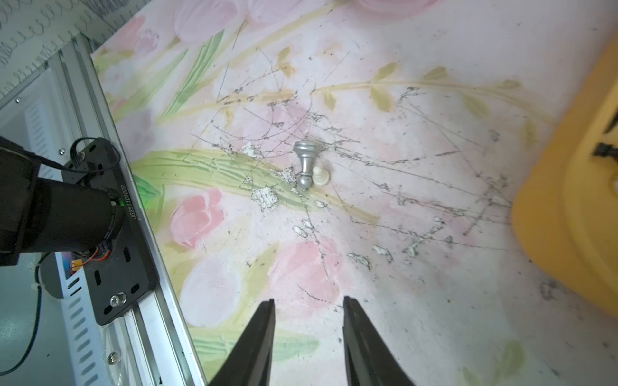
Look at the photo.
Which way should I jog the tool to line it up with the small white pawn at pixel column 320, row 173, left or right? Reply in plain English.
Right, that's it.
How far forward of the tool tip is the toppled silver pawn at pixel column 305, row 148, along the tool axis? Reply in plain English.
Something like 4.8 inches.
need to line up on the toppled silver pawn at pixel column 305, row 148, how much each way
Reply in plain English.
0.0 inches to the left and 1.3 inches up, roughly.
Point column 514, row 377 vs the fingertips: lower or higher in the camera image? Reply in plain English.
In the camera image, point column 514, row 377 appears lower than the fingertips.
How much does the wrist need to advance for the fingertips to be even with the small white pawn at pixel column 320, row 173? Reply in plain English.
Close to 4.8 inches.
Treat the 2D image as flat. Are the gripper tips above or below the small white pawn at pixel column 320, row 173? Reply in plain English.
In the 2D image, the gripper tips are below the small white pawn at pixel column 320, row 173.
